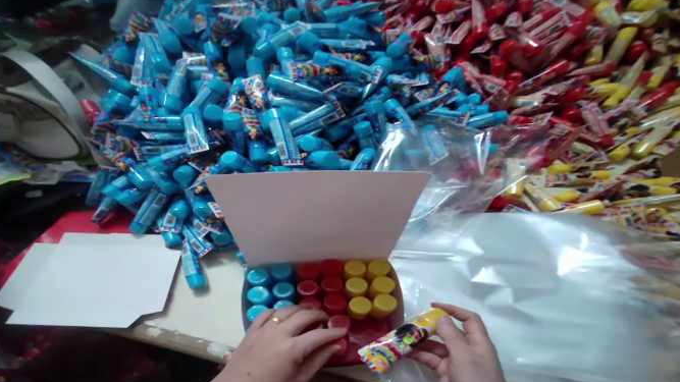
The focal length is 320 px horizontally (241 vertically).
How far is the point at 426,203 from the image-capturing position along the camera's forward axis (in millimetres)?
493

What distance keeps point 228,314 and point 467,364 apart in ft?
1.092

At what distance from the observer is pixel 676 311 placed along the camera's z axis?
375 mm

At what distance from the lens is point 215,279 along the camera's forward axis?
0.459 metres

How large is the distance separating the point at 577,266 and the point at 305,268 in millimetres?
357

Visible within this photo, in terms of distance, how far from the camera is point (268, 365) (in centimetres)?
23.0

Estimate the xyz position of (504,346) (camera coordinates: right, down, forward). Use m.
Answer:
(0.202, 0.249, 0.360)

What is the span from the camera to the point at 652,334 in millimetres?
359

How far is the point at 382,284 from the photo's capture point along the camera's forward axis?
36.1 cm

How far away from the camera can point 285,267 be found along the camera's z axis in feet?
1.193

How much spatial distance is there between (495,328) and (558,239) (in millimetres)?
193

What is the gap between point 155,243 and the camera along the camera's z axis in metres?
0.488

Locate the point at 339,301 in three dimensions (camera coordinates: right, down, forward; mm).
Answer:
(0, 166, 340)

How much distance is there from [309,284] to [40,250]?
17.46 inches

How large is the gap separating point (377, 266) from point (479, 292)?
16.0cm

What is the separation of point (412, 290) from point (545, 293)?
16.4 cm

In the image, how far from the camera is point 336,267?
375mm

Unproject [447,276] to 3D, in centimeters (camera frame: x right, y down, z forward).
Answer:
(15.1, 15.9, 43.9)
